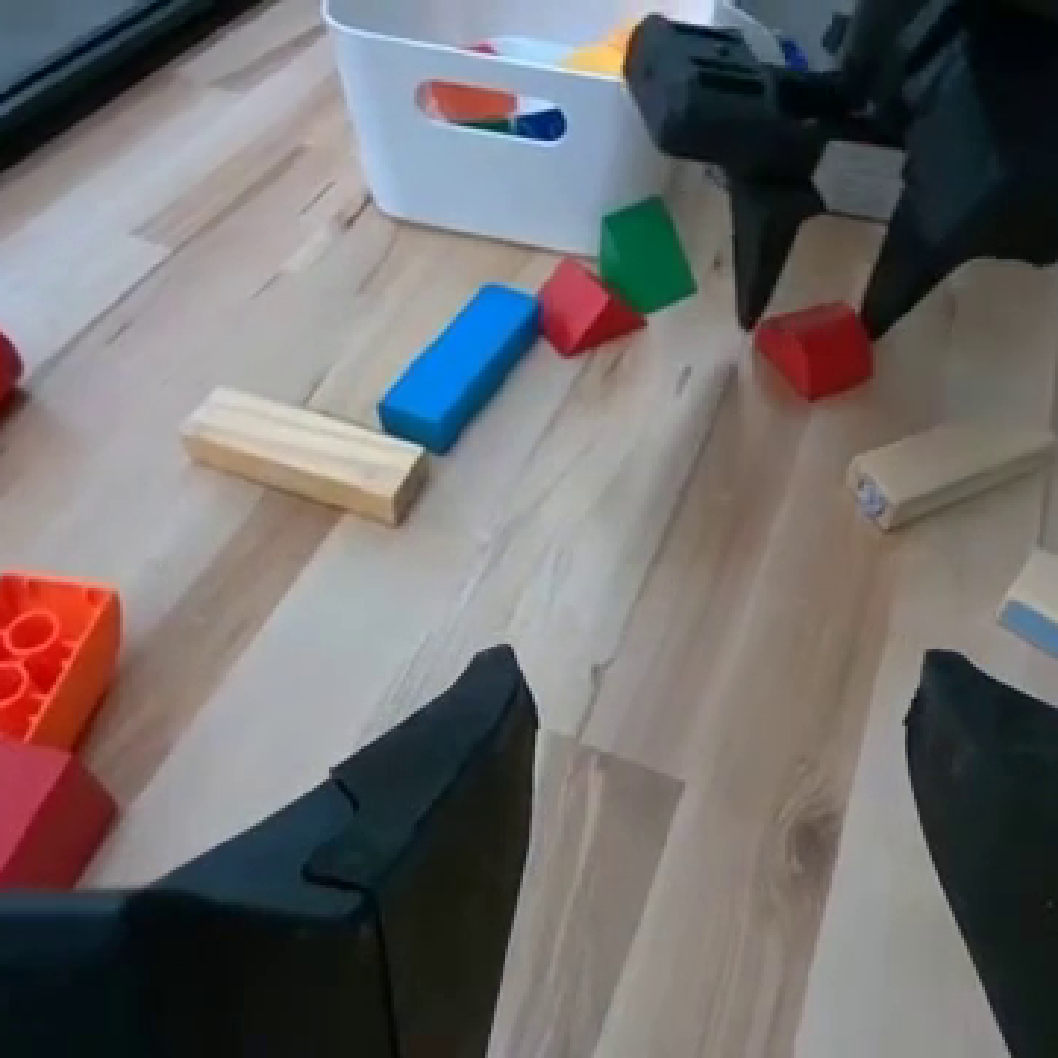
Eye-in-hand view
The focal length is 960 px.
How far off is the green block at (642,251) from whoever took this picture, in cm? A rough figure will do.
38 cm.
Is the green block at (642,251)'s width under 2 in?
yes
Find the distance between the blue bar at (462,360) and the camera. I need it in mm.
It's about 337 mm away.
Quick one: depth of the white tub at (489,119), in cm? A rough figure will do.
Its depth is about 38 cm.
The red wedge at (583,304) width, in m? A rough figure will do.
Around 0.03 m, I'd say.
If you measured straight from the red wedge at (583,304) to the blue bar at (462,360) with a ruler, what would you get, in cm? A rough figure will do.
~5 cm
